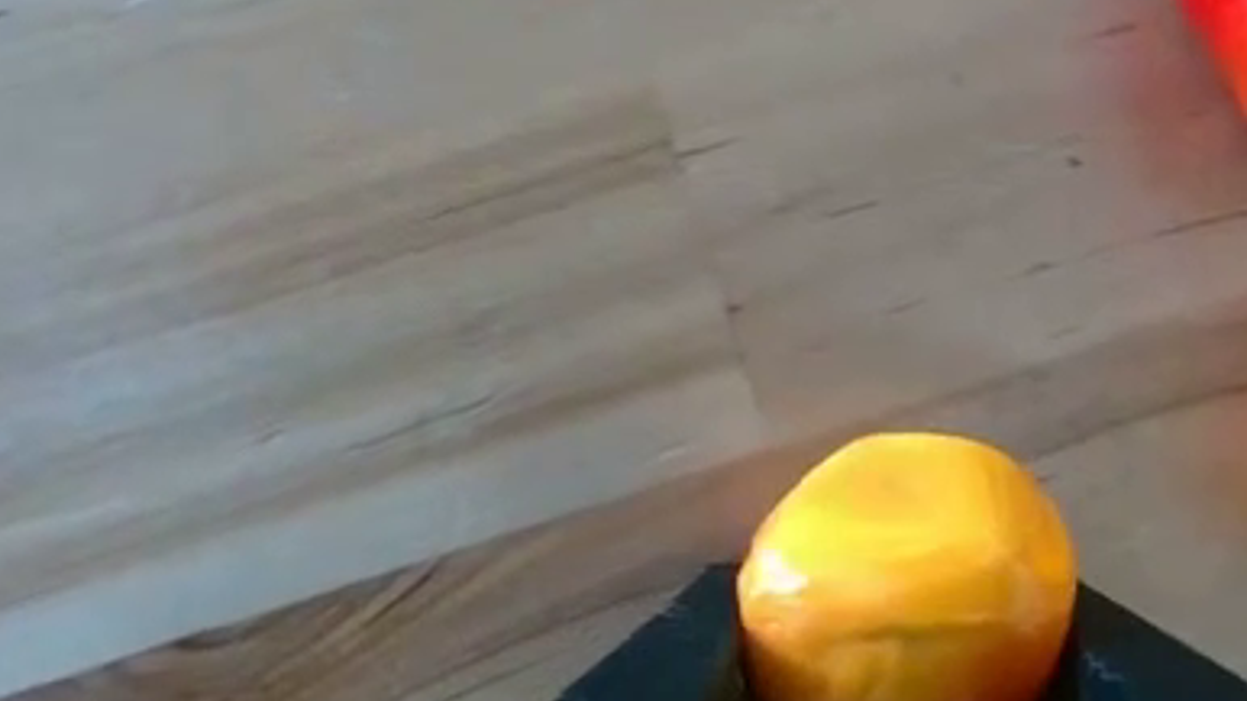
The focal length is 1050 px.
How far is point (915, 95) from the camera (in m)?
0.114
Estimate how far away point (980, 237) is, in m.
0.115
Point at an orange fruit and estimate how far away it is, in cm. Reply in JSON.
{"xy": [909, 576], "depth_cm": 8.4}
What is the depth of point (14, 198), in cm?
10.0
